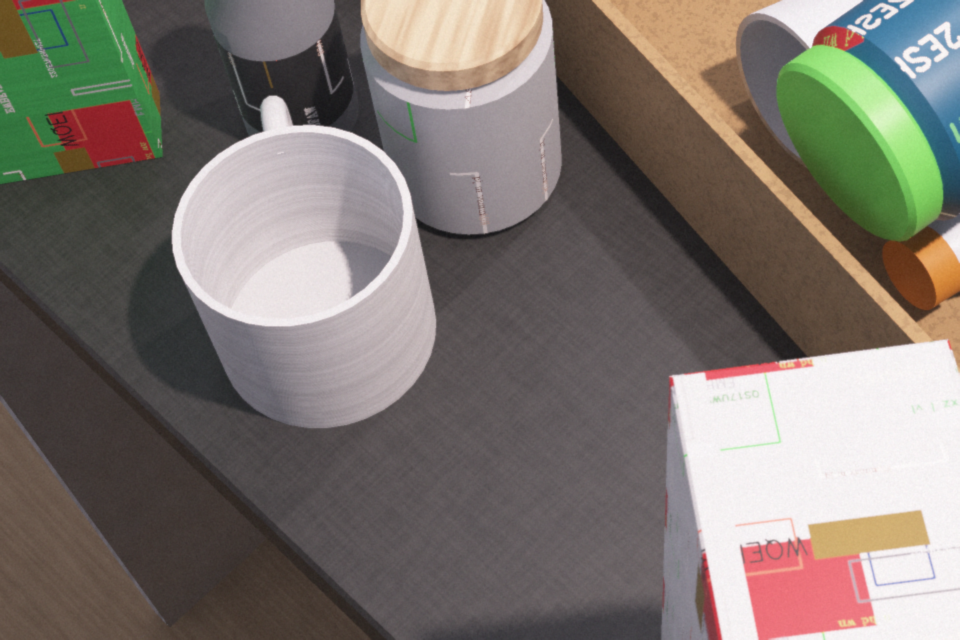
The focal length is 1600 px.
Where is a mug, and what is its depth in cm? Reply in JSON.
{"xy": [306, 257], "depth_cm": 65.4}
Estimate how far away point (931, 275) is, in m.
0.587
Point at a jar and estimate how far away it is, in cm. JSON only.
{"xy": [881, 113], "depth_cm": 52.3}
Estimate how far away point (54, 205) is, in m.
0.684
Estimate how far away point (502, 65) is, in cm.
57.3
